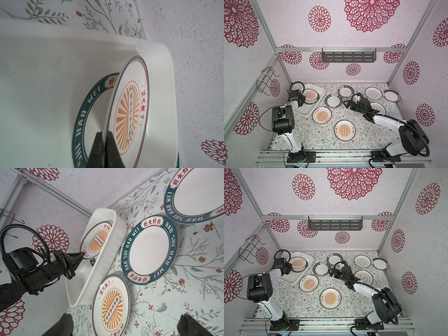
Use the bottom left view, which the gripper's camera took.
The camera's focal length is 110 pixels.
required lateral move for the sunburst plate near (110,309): left
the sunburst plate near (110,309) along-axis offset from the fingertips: 174 millimetres
